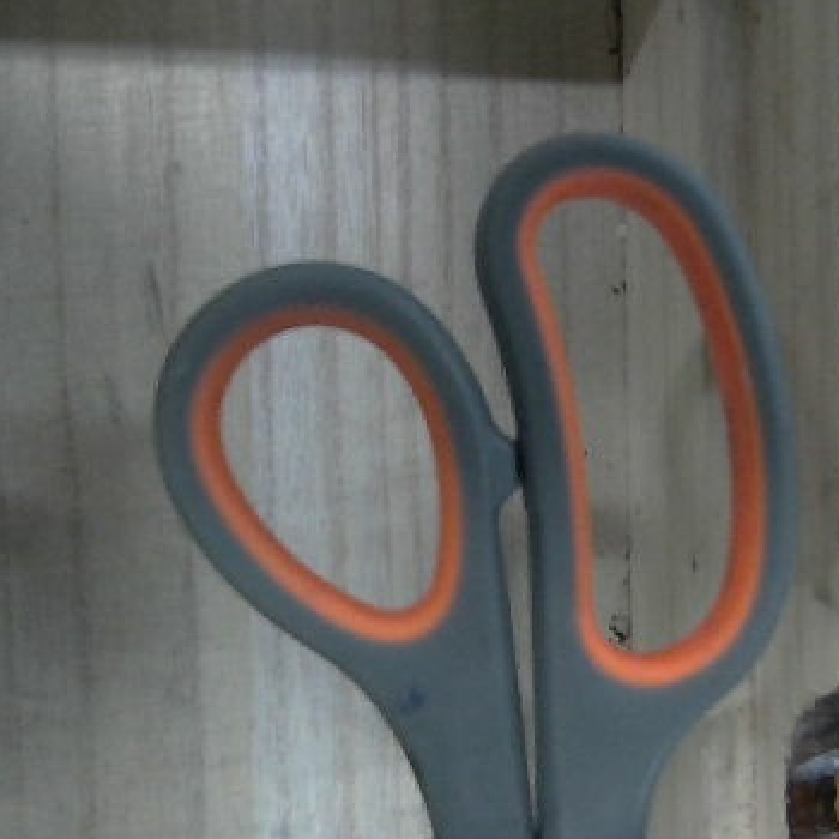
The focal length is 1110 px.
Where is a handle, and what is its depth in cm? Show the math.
Position in the image: (612, 705)
Endpoints: (533, 553), (792, 524)
Apparent size = sqrt((792 - 533)^2 + (553 - 524)^2) = 261 px
True size ≈ 3.5 cm
Distance from the camera = focal length * true size / apparent size = 1110 * 3.5 / 261 = 14.9 cm
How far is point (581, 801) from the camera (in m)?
0.14
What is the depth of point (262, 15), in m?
0.21
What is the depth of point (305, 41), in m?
0.21
